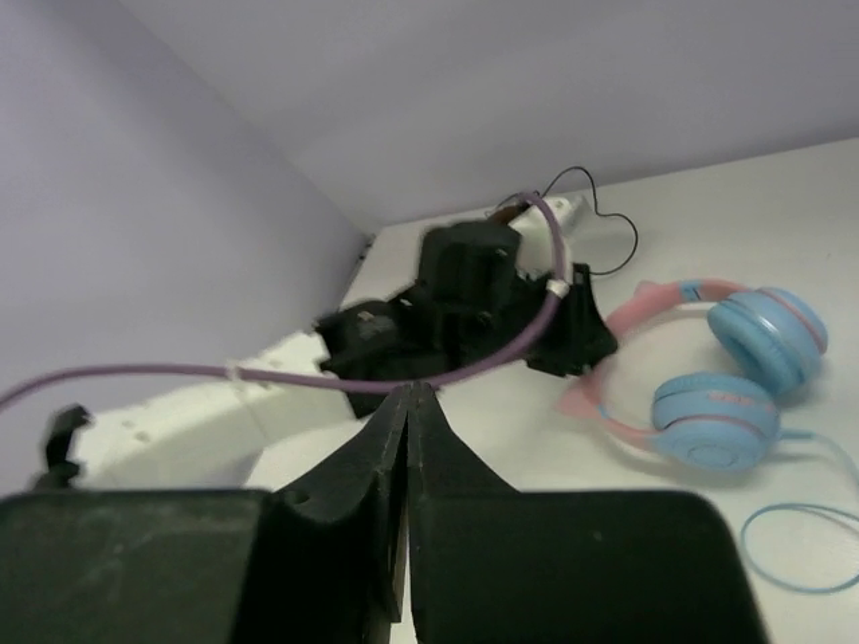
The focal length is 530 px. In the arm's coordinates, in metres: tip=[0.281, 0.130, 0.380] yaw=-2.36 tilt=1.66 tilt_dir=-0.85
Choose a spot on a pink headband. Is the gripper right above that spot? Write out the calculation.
Pink headband: pixel (651, 301)
Going straight down, the gripper lands: below the picture
Offset right in the picture ≈ 0.049 m
Offset up in the picture ≈ 0.294 m
Picture right, in the arm's axes = (cos(yaw), sin(yaw)) = (cos(-2.36), sin(-2.36)) = (-0.710, -0.704)
Picture up, in the arm's axes = (-sin(yaw), cos(yaw)) = (0.704, -0.710)
Move = offset right · picture right + offset up · picture up = 0.049 · (-0.710, -0.704) + 0.294 · (0.704, -0.710) = (0.172, -0.243) m
Target = tip + move = (0.281, 0.130) + (0.172, -0.243) = (0.453, -0.113) m
Length of the move = √(0.172² + (-0.243)²) = 0.298 m
Lined up (within 0.02 m)? 0.298 ≥ 0.02, so no
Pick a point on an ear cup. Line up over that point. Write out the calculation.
Ear cup: pixel (714, 419)
Going straight down, the gripper lands: below the picture
Offset right in the picture ≈ 0.056 m
Offset up in the picture ≈ 0.136 m
Picture right, in the arm's axes = (cos(yaw), sin(yaw)) = (cos(-2.36), sin(-2.36)) = (-0.710, -0.704)
Picture up, in the arm's axes = (-sin(yaw), cos(yaw)) = (0.704, -0.710)
Move = offset right · picture right + offset up · picture up = 0.056 · (-0.710, -0.704) + 0.136 · (0.704, -0.710) = (0.056, -0.136) m
Target = tip + move = (0.281, 0.130) + (0.056, -0.136) = (0.337, -0.006) m
Length of the move = √(0.056² + (-0.136)²) = 0.147 m
Lined up already (within 0.02 m)? 0.147 ≥ 0.02, so no
